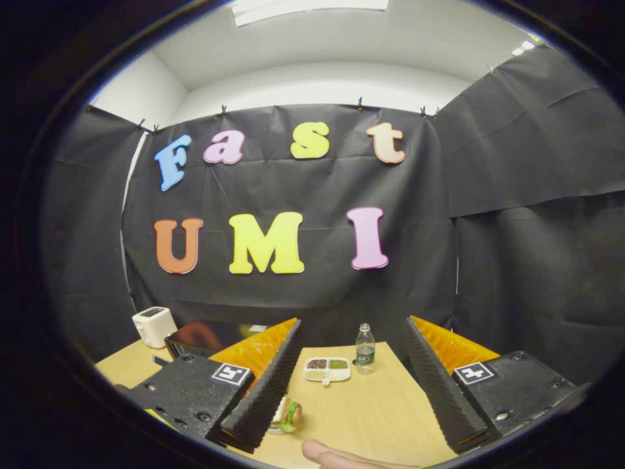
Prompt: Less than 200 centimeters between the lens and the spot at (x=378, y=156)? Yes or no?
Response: Yes

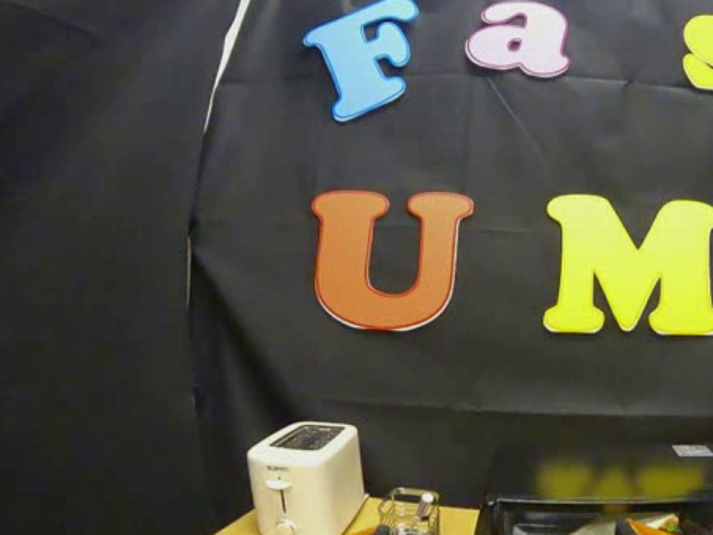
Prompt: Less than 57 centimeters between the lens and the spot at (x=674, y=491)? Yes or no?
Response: Yes

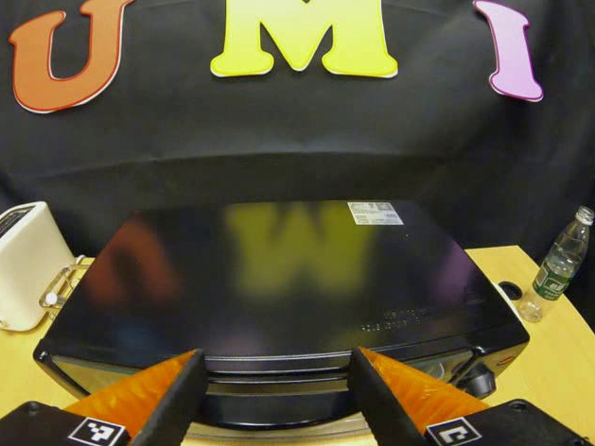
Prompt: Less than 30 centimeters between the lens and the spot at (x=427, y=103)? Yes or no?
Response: No

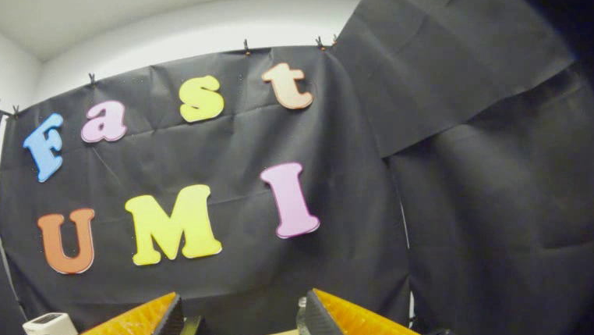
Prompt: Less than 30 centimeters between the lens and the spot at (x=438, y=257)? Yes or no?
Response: No

